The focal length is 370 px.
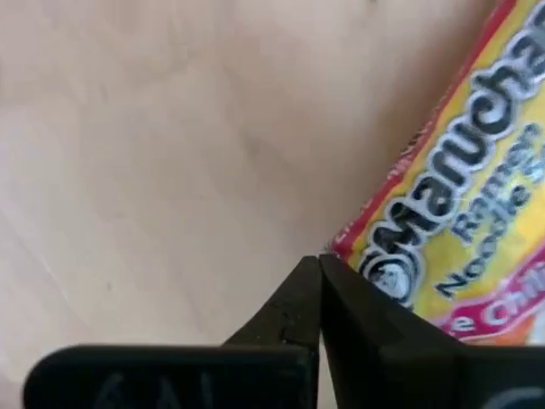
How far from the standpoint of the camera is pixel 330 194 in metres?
0.138

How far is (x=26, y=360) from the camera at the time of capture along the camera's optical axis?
0.529 feet

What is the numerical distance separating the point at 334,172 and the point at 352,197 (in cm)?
1.2

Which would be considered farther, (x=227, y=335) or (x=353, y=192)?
(x=227, y=335)

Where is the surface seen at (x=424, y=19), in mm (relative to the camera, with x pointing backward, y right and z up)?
(-118, 49, 60)

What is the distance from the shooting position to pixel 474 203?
9.9 cm

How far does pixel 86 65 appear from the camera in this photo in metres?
0.119

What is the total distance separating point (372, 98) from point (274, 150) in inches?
1.52

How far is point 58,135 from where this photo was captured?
4.97 inches

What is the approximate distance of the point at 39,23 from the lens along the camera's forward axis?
0.114 metres

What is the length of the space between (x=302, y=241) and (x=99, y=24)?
101 millimetres

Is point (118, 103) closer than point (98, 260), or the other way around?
point (118, 103)

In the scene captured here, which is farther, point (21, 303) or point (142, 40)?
point (21, 303)

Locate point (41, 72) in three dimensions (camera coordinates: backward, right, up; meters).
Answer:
(-0.119, -0.074, 0.043)

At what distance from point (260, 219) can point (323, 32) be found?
0.069 m

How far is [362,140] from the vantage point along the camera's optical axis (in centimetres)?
13.1

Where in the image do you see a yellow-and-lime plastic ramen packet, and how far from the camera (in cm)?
(505, 193), 9.9 cm

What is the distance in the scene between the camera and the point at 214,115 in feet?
0.414
